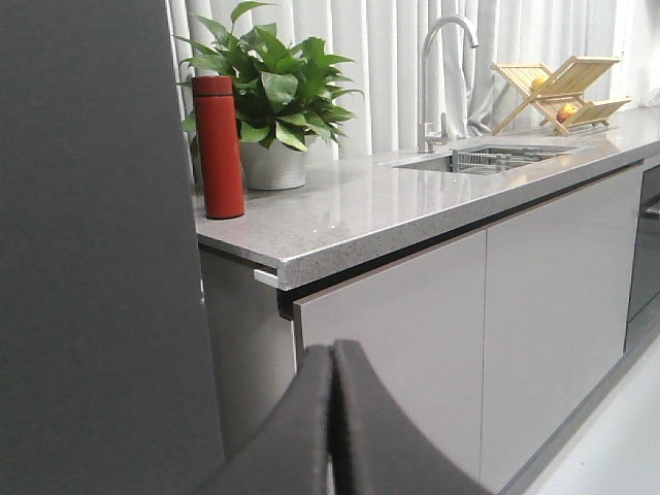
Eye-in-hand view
The dark slab has a depth from the camera of 44.5 cm.
The width across the red bottle works out to 6.6 cm.
Between the potted plant and the wooden rack, the one that comes first in depth is the potted plant.
At full length, the red bottle measures close to 24.1 cm.
